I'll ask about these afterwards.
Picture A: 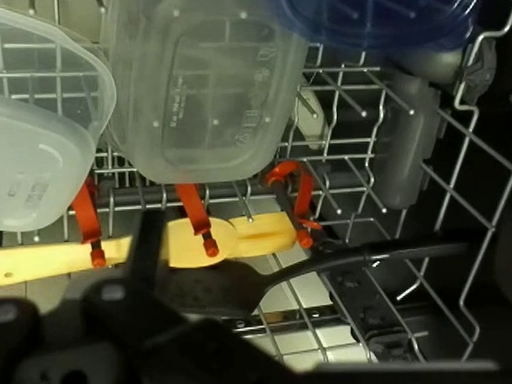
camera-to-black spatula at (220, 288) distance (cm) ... 55.9
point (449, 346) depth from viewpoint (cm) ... 53.7
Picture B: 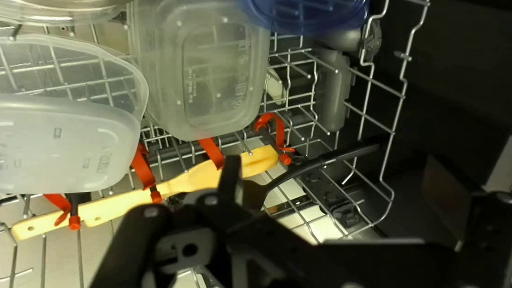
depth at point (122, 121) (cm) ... 33.5
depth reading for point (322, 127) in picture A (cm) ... 53.7
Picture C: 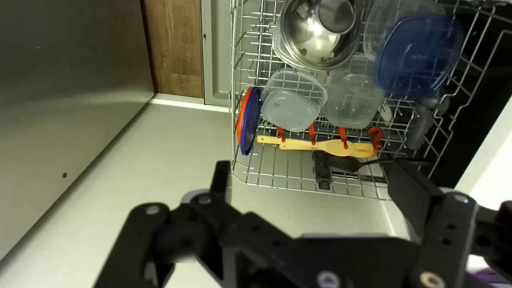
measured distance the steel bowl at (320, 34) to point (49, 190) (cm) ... 80.8
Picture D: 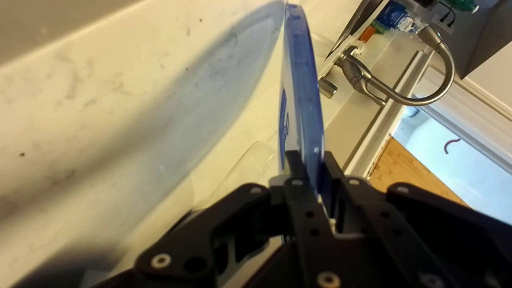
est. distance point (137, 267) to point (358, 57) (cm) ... 114.6
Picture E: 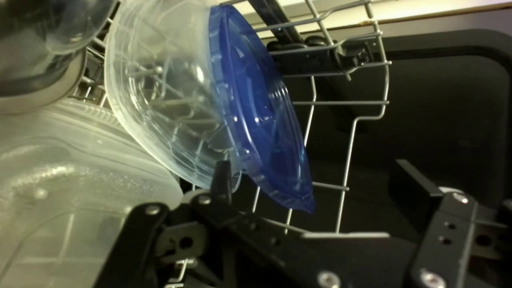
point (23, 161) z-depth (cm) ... 14.3
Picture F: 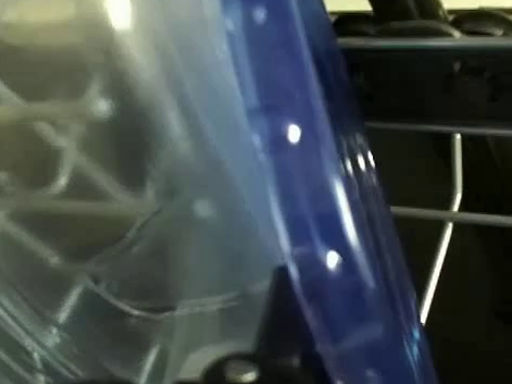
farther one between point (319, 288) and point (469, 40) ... point (469, 40)
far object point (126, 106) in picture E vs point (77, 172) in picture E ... point (126, 106) in picture E
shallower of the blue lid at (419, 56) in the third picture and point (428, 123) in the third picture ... blue lid at (419, 56) in the third picture
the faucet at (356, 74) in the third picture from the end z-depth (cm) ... 92.6
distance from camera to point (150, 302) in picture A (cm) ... 11.2
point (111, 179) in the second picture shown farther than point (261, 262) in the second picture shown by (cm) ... 28.8
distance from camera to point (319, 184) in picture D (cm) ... 15.6
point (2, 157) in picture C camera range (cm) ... 62.9
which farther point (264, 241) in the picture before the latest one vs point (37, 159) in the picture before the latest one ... point (37, 159) in the picture before the latest one
